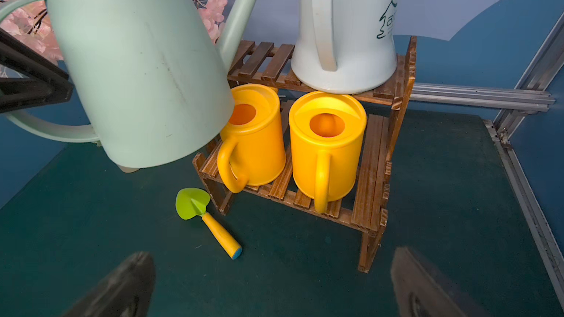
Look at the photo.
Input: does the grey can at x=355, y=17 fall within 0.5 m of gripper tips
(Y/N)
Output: Y
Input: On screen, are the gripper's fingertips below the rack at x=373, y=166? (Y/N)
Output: Y
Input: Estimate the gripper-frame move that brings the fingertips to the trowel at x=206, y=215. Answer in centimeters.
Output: Left by 11.6 cm, down by 28.6 cm and forward by 32.1 cm
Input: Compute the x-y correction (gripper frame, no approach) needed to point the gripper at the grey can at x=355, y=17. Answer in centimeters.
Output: Right by 9.9 cm and up by 7.2 cm
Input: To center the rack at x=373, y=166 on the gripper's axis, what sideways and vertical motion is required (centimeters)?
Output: Right by 17.2 cm and down by 13.0 cm
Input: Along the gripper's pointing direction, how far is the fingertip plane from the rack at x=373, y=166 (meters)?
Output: 0.261 m
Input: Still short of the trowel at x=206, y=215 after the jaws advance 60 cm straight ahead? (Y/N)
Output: N
